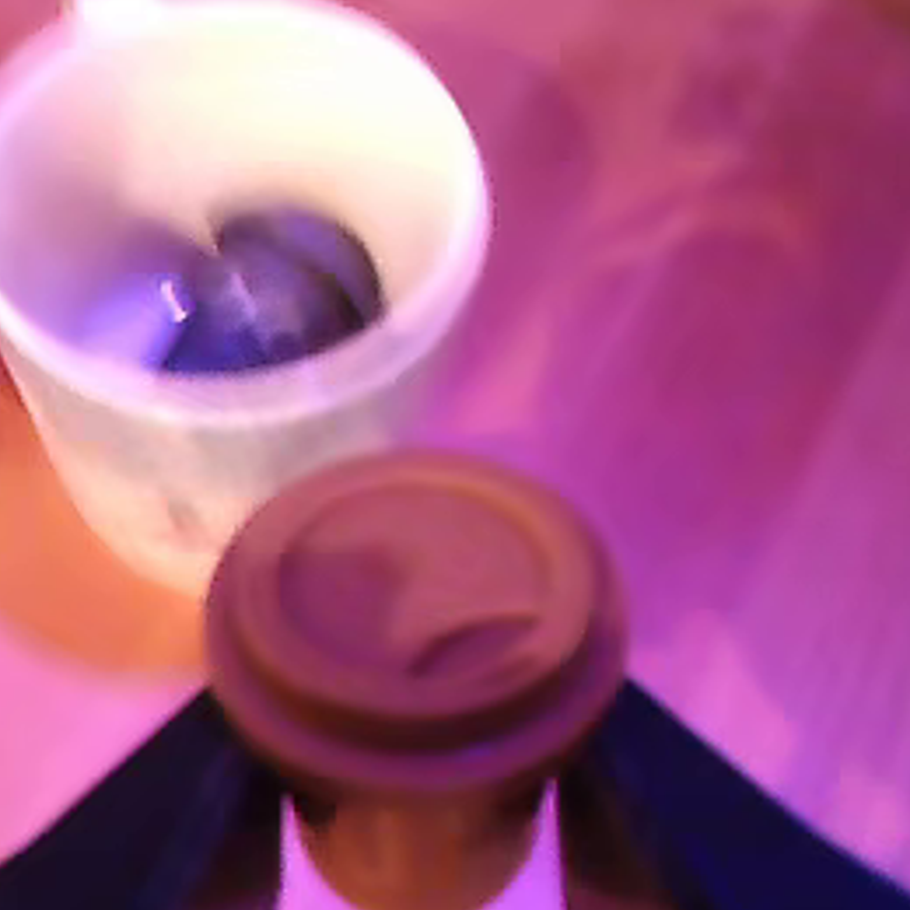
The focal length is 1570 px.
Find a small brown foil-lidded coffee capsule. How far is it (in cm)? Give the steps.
Location: (414, 663)
Edges: (217, 570), (561, 757)
Span in pixels = √((561 - 217)² + (757 - 570)²) = 392 px
Physical span ≈ 2.5 cm
Depth = focal length × physical span / span in pixels = 1570 × 2.5 / 392 = 10.0 cm
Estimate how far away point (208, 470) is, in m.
0.244
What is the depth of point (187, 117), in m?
0.284
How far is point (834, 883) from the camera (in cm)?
8.7
